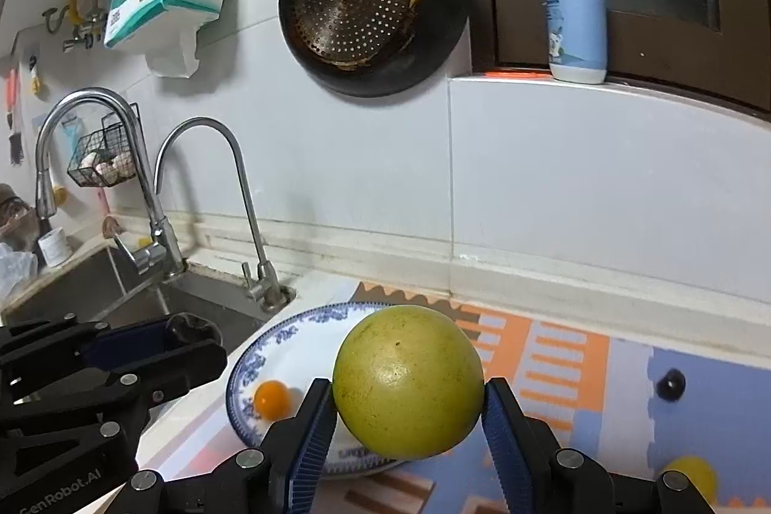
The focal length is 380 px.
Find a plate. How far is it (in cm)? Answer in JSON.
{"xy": [296, 351], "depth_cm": 37.1}
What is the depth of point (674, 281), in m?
0.333
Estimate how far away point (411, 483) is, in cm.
24.5
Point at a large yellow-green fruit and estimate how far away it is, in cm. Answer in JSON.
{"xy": [408, 378], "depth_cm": 10.3}
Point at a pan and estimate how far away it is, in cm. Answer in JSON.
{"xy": [380, 18], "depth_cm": 28.7}
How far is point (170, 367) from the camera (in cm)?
12.5
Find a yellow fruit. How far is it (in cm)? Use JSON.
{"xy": [693, 467], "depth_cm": 17.5}
